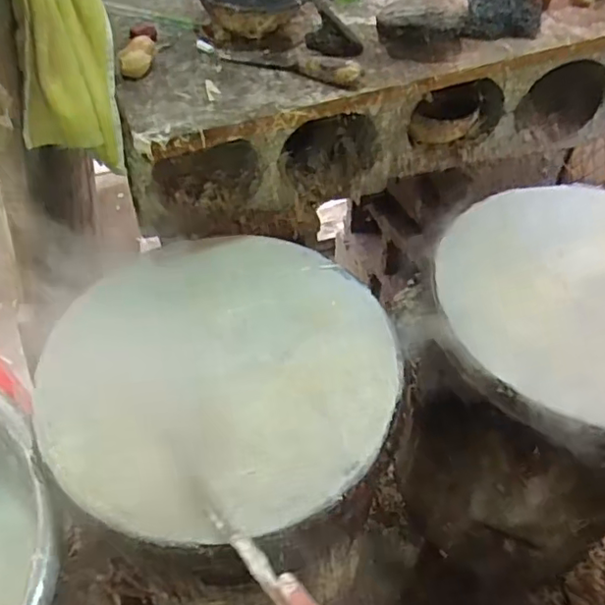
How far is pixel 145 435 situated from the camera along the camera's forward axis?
55.5cm

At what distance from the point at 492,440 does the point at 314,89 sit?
46.4 cm

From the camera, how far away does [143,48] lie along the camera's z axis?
69.8 cm

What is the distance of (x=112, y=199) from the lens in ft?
4.334

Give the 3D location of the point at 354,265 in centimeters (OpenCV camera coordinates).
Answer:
(12.5, -9.0, 145.9)

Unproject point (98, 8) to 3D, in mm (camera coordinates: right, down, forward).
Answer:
(-224, -324, 660)

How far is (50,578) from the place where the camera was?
0.636 metres

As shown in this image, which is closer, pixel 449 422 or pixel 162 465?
pixel 162 465

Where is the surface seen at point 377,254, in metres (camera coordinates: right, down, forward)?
(0.171, -0.109, 1.367)

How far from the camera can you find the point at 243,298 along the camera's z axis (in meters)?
0.657

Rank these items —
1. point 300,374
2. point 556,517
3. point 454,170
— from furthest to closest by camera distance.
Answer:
point 454,170
point 556,517
point 300,374

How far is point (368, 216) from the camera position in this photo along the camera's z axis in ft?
4.356

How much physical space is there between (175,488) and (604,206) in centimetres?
65.1

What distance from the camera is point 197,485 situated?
54.0cm

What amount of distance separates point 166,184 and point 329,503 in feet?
1.694

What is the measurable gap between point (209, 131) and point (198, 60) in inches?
5.70

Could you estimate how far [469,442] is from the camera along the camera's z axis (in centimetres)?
76.8

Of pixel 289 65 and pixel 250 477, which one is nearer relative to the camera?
pixel 250 477

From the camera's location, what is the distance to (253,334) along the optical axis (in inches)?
24.85

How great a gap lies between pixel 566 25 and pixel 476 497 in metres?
0.652

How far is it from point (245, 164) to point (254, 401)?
1.428ft

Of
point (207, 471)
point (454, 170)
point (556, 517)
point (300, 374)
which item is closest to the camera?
point (207, 471)
